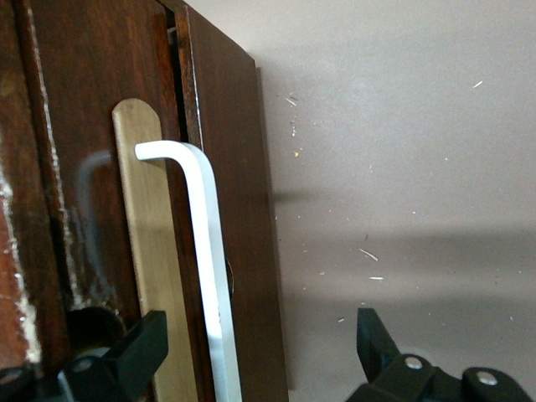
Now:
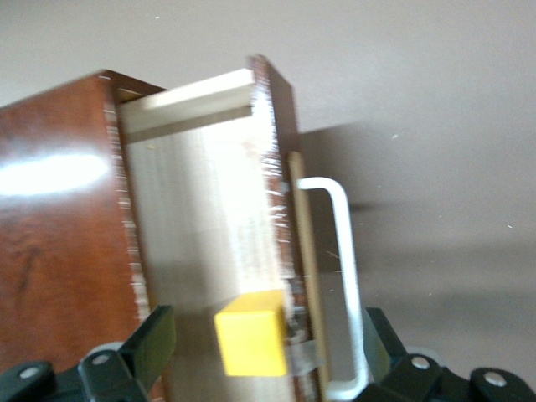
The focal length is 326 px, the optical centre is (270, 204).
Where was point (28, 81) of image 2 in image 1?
out of view
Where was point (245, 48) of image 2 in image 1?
out of view
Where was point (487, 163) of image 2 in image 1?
out of view
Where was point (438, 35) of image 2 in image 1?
out of view
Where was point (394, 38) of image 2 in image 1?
out of view
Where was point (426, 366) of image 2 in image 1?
on the gripper
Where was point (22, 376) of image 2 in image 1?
on the gripper
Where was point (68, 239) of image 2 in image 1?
out of view
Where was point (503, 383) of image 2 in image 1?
on the gripper
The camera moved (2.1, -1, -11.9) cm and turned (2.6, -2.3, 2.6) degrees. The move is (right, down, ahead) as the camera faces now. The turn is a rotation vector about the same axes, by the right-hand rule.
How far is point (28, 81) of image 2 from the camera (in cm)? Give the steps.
In image 1: out of view, so can't triangulate
Depth by eye ≈ 55.4 cm
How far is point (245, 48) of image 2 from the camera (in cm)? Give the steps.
In image 1: out of view, so can't triangulate
Depth by eye ≈ 40.2 cm
